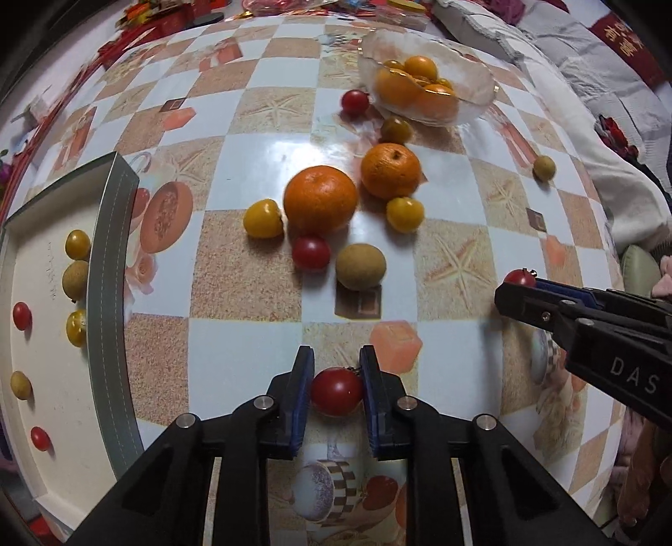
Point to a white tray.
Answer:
[59,403]

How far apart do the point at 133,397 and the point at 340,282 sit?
0.147 meters

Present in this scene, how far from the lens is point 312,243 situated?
126 millimetres

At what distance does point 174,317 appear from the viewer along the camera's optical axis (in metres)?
0.125

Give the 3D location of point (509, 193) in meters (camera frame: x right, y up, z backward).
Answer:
(0.144, 0.078, -0.173)

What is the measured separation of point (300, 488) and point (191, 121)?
27.3 cm

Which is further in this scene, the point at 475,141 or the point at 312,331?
the point at 475,141

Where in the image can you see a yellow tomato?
(263, 219)

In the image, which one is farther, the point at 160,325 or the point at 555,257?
the point at 555,257

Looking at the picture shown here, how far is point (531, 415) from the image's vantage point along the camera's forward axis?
0.434 ft

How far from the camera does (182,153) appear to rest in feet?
0.489

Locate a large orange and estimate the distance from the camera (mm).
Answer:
(320, 198), 117 mm

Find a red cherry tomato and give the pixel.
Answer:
(336, 392)

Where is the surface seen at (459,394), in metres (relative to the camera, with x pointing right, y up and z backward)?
(0.071, -0.064, -0.132)

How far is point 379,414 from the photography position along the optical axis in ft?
0.244

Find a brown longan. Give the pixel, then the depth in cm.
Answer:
(361,267), 12.2 cm

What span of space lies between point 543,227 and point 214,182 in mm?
263

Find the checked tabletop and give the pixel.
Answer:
[235,361]

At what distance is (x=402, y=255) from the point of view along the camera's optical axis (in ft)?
0.484

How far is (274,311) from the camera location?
13.3 cm

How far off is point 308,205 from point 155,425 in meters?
0.153

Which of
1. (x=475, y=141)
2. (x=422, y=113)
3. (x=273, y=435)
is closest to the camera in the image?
(x=273, y=435)

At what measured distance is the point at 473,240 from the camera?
0.514 ft
